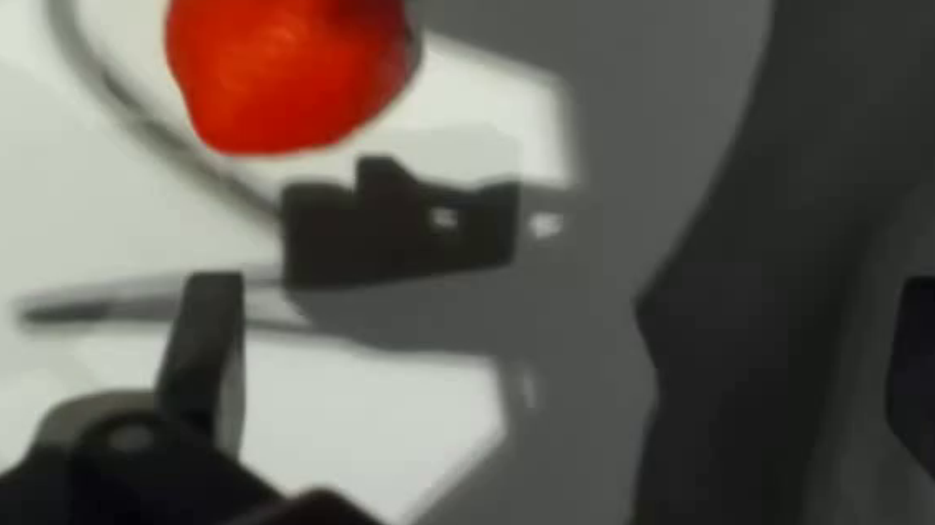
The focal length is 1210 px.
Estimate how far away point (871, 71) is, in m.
0.242
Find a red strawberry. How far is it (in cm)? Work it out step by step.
Pixel: (291, 30)
Opposite edges: (165, 47), (406, 8)
Span in pixels = √((406 − 165)² + (47 − 8)²) = 244 px
Physical span ≈ 4.4 cm
Depth = focal length × physical span / span in pixels = 1210 × 4.4 / 244 = 21.8 cm
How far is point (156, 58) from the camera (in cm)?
26.0
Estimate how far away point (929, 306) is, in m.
0.150
